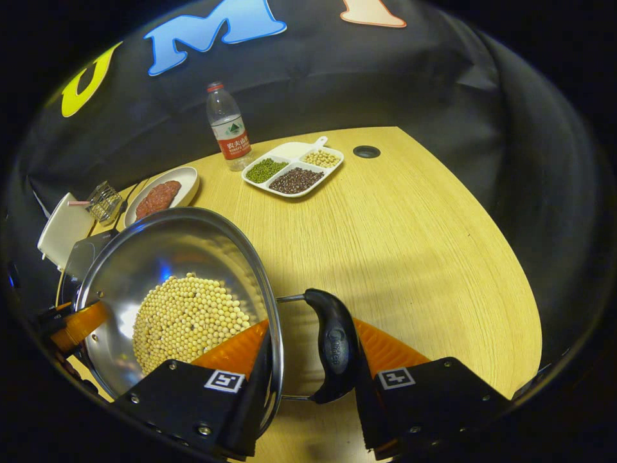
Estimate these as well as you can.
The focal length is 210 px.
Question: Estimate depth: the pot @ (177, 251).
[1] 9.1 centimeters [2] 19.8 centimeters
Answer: 2

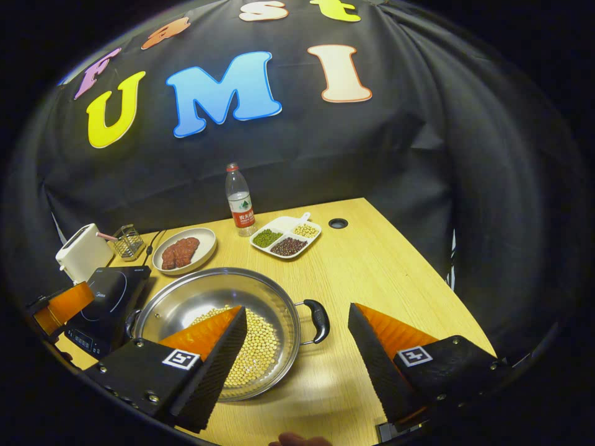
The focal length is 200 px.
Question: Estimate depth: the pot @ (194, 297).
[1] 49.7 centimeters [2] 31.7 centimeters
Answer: 2

